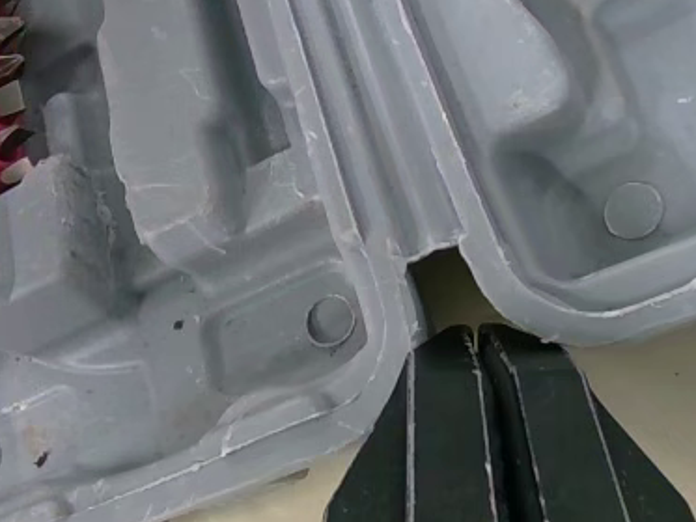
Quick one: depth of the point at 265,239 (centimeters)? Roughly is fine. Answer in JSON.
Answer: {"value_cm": 12}
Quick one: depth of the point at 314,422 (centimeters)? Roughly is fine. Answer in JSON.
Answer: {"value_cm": 9}
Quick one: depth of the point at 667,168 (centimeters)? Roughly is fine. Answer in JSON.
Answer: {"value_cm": 10}
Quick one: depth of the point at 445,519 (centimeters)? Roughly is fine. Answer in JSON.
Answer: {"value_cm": 6}
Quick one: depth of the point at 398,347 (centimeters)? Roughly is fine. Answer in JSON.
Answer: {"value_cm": 9}
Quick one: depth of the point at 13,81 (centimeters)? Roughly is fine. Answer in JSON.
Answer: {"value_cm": 15}
